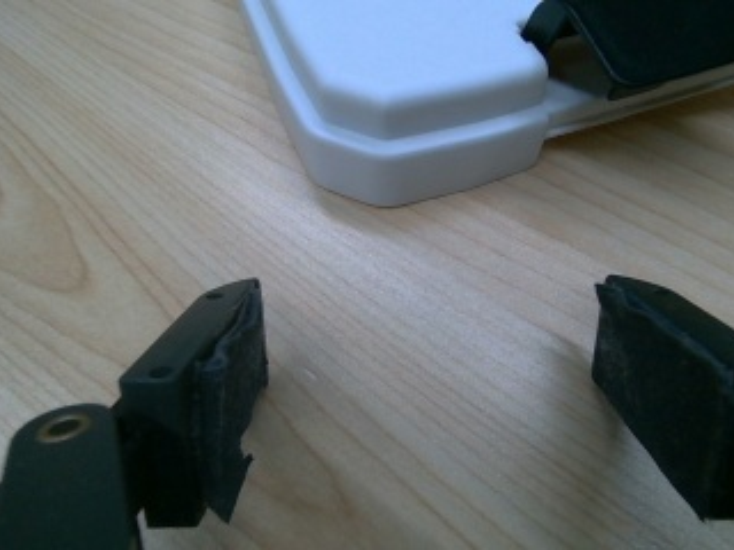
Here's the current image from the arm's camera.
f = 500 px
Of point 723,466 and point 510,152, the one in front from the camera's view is point 723,466.
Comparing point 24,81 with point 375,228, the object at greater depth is point 24,81.
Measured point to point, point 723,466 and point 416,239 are 80 millimeters apart.
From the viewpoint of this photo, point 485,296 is 117 millimeters away.
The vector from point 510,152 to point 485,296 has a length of 37 millimeters.
